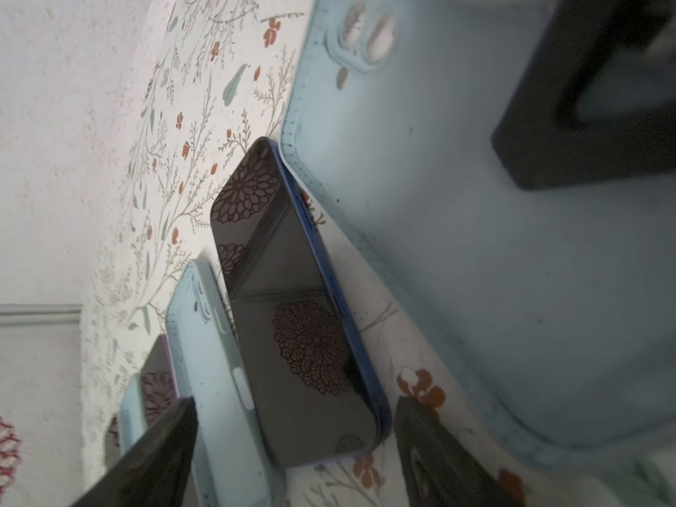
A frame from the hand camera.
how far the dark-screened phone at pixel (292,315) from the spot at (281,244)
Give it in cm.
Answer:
The spot at (281,244) lies at a distance from the dark-screened phone at pixel (292,315) of about 3.3 cm.
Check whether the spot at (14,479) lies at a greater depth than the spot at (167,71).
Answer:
Yes
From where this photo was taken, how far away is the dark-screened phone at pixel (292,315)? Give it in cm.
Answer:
The range from the camera to the dark-screened phone at pixel (292,315) is 13.0 cm.
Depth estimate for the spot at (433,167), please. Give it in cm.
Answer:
From the viewpoint of this photo, the spot at (433,167) is 9.6 cm away.
